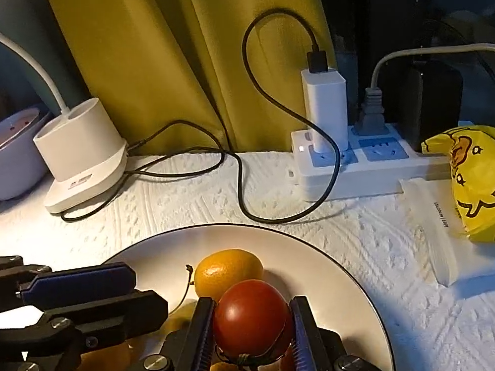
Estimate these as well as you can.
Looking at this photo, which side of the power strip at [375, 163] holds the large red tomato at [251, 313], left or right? left
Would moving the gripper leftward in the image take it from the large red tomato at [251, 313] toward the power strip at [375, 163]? no
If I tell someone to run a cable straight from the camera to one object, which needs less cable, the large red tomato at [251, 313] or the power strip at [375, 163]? the large red tomato
